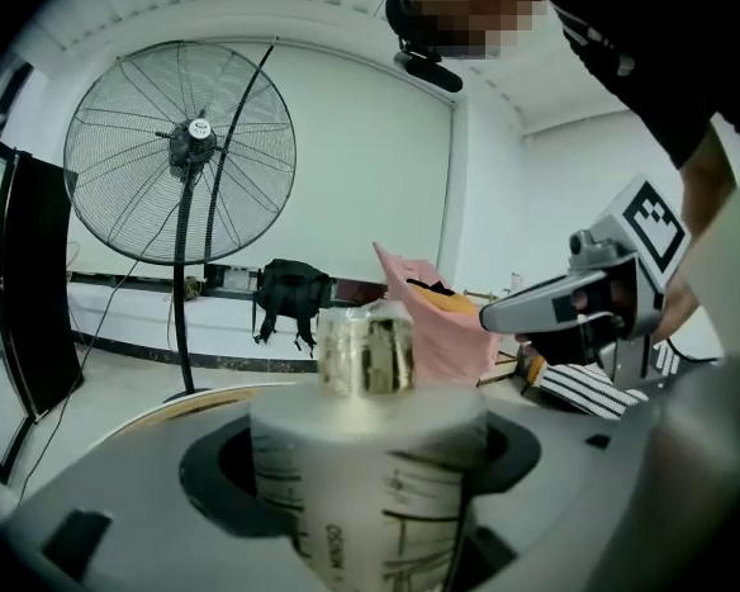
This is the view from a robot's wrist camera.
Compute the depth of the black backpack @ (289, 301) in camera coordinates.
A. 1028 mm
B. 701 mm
A.
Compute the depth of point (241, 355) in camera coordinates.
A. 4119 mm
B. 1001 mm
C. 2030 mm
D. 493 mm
B.
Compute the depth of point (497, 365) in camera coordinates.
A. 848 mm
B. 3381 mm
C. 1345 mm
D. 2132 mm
C.
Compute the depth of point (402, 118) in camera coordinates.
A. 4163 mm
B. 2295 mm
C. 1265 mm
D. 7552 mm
C.
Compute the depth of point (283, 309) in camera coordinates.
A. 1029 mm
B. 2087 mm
A.
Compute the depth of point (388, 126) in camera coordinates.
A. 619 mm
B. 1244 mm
B.
